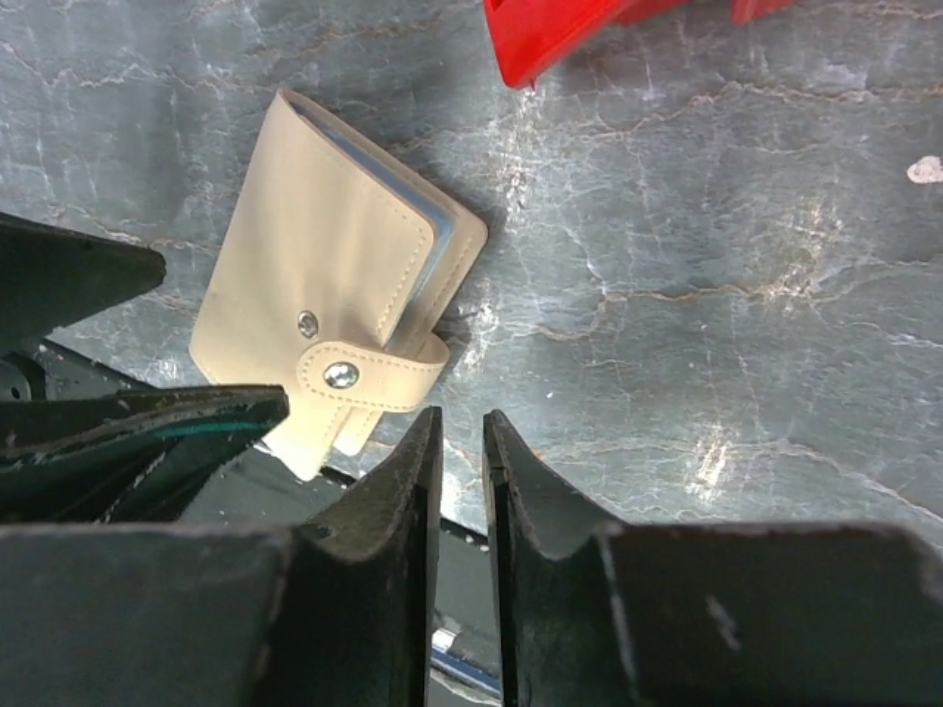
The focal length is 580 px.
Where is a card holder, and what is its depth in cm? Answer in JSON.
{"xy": [326, 302], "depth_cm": 17.2}
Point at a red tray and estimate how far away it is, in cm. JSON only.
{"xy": [535, 33], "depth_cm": 11.0}
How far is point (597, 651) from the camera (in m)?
0.041
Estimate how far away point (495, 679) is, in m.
0.230
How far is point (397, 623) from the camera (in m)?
0.056
